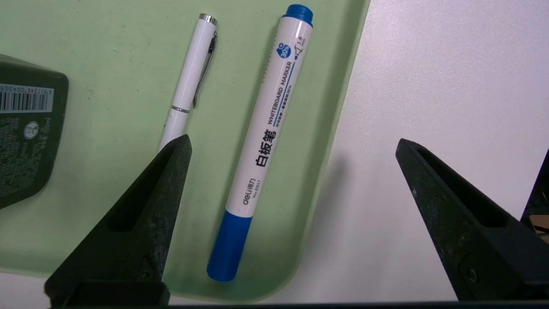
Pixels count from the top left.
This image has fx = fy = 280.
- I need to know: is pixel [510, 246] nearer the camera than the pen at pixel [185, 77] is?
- yep
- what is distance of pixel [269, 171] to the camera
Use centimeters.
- The depth is 15.2 centimeters.
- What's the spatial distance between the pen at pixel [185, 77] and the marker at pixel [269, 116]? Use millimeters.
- Straight line: 45 millimeters.
